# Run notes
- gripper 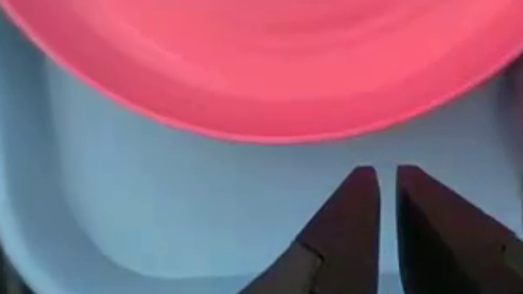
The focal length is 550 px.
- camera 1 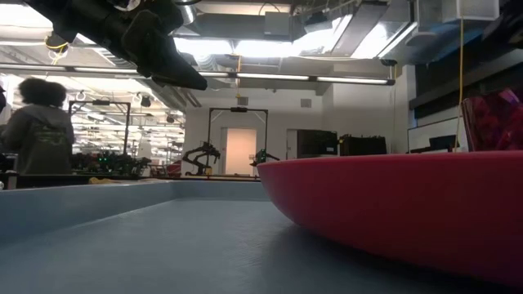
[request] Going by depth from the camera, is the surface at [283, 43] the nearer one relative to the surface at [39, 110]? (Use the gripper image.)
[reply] Yes.
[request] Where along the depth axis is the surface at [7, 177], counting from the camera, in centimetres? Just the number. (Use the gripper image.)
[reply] 24.9
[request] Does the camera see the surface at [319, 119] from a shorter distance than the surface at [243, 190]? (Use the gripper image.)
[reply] Yes.
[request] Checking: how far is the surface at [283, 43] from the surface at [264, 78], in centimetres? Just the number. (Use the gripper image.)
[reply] 1.7
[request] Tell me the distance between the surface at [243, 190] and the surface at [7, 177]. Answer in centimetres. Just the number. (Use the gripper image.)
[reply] 9.8
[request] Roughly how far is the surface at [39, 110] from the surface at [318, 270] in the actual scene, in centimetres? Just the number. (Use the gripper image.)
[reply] 21.2
